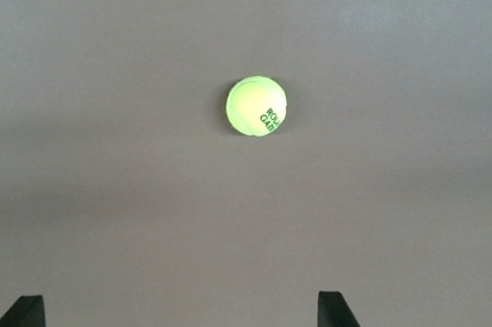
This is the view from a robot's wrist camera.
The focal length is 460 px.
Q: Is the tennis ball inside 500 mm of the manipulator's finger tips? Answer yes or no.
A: Yes.
